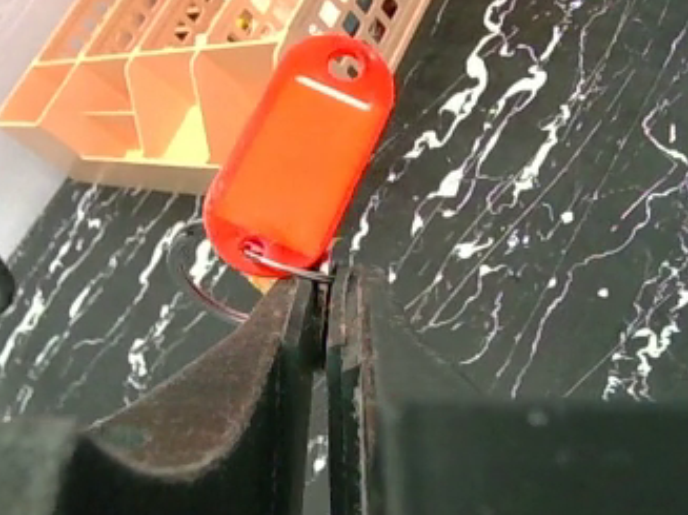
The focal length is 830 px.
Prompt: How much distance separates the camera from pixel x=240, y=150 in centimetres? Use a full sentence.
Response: The z-distance from the camera to pixel x=240, y=150 is 14.2 centimeters.

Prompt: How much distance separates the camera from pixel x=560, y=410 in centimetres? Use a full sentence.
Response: The z-distance from the camera to pixel x=560, y=410 is 3.5 centimeters.

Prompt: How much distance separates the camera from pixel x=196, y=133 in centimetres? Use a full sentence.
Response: The z-distance from the camera to pixel x=196, y=133 is 60.7 centimeters.

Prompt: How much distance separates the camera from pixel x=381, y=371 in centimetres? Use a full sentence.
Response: The z-distance from the camera to pixel x=381, y=371 is 9.3 centimeters.

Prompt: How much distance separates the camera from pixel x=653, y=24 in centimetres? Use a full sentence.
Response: The z-distance from the camera to pixel x=653, y=24 is 43.4 centimeters.

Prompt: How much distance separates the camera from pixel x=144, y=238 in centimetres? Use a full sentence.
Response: The z-distance from the camera to pixel x=144, y=238 is 62.6 centimeters.

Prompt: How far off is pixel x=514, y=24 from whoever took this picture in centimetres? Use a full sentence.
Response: The camera sees pixel x=514, y=24 at a depth of 50.1 centimeters.

